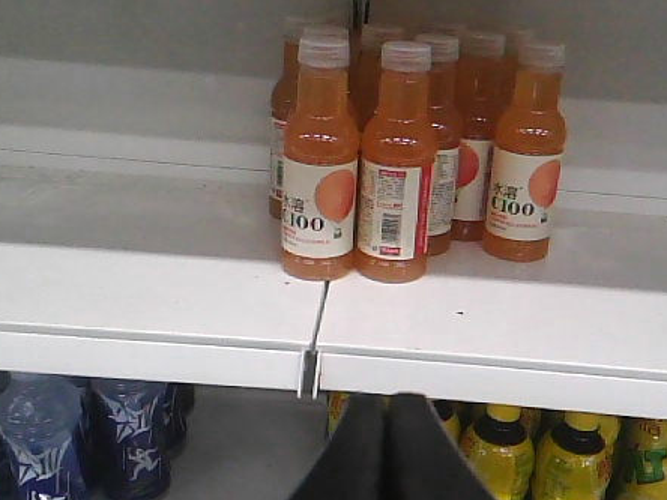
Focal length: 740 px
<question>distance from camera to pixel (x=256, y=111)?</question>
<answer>824 millimetres</answer>
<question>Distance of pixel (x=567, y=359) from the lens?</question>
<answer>536 millimetres</answer>
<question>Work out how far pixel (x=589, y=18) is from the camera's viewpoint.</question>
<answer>751 millimetres</answer>
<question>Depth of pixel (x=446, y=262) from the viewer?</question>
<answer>680 millimetres</answer>
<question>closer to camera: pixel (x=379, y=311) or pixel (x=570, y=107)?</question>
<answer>pixel (x=379, y=311)</answer>
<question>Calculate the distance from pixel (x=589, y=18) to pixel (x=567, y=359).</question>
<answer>394 millimetres</answer>
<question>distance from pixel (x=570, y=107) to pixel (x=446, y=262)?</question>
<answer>248 millimetres</answer>
